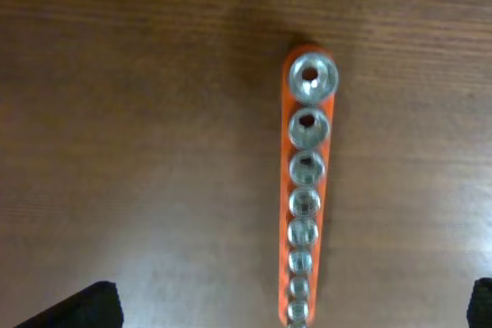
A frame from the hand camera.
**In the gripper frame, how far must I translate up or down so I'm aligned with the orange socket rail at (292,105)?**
0.037m up

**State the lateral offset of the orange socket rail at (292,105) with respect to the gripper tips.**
0.001m to the left

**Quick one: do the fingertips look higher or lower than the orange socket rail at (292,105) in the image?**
lower

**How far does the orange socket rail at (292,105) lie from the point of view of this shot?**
roughly 0.123m

